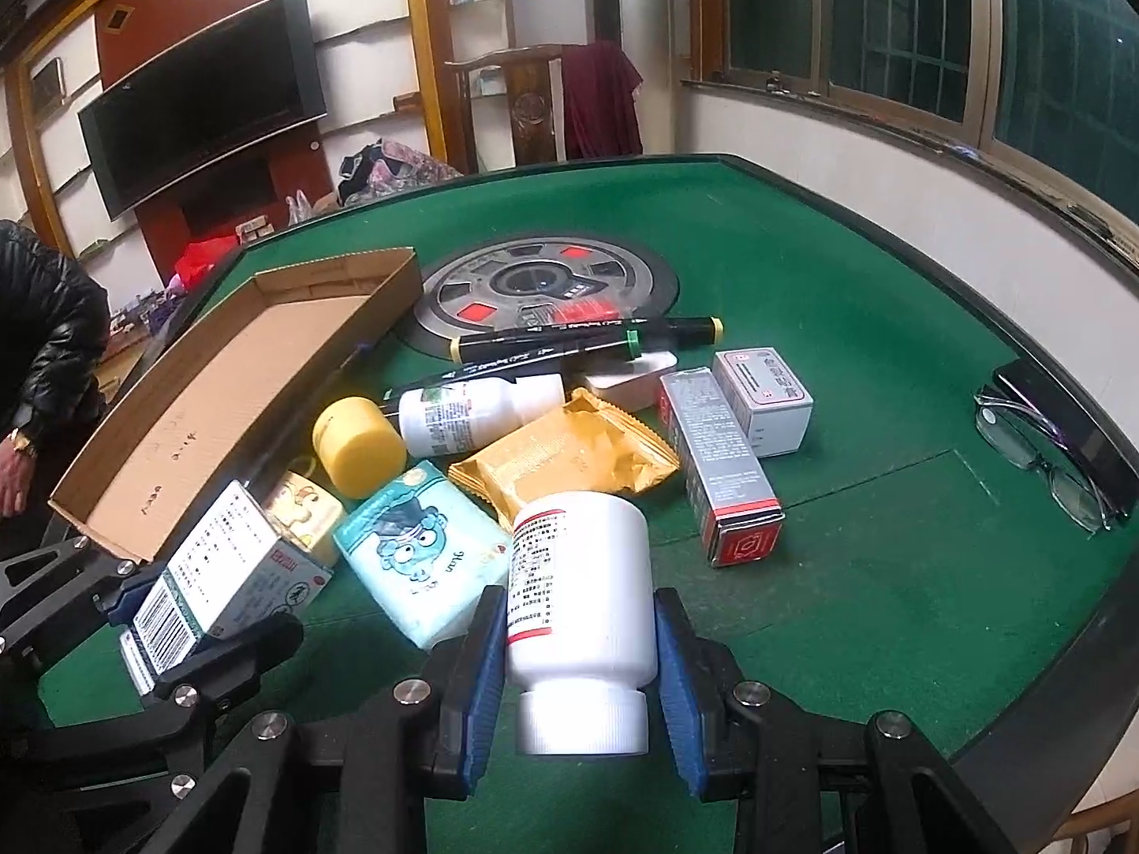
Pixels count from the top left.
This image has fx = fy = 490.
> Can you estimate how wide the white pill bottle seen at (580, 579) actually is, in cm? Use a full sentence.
Width-wise, the white pill bottle seen at (580, 579) comes in at 3.4 cm.
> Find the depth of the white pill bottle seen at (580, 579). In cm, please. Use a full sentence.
Relative to the camera, the white pill bottle seen at (580, 579) sits at a depth of 10.7 cm.
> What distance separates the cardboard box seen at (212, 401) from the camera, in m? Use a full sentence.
Seen from the camera, the cardboard box seen at (212, 401) lies at a depth of 0.295 m.
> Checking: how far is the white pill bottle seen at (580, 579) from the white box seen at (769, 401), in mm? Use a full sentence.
The white pill bottle seen at (580, 579) and the white box seen at (769, 401) are 146 mm apart.
